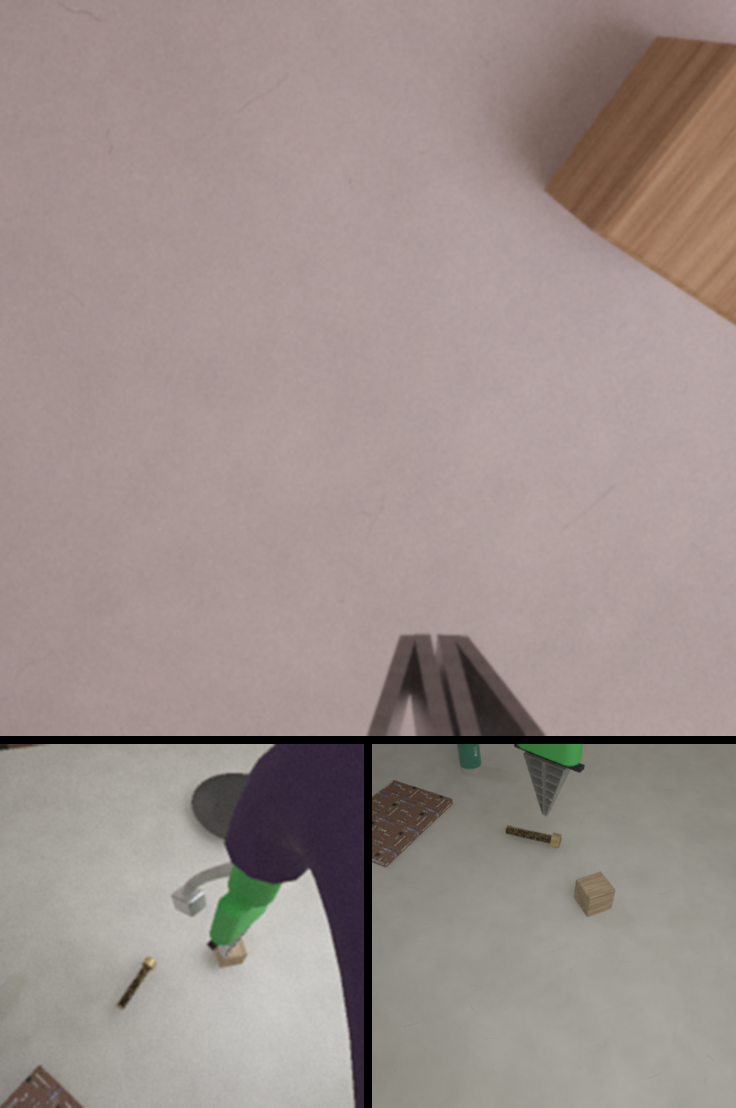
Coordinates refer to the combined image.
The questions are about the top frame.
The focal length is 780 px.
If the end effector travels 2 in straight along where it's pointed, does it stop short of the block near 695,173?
Yes.
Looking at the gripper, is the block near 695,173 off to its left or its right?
Hmm, right.
